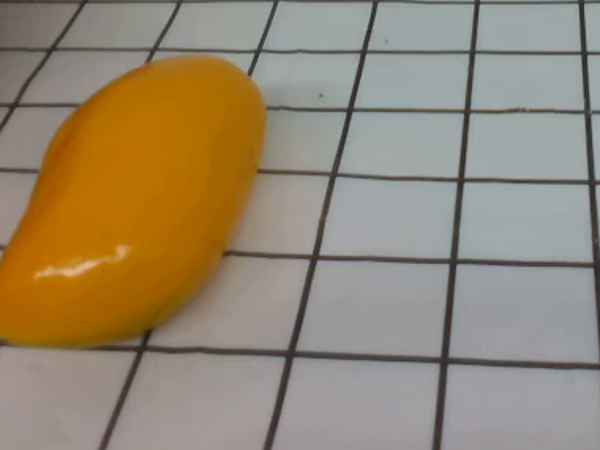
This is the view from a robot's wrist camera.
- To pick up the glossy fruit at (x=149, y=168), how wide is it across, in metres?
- Edge to edge, the glossy fruit at (x=149, y=168) spans 0.07 metres.
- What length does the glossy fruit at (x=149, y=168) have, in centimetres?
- The true length of the glossy fruit at (x=149, y=168), not its pixel size, is 11 centimetres.
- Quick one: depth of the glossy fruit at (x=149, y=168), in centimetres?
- Relative to the camera, the glossy fruit at (x=149, y=168) sits at a depth of 32 centimetres.
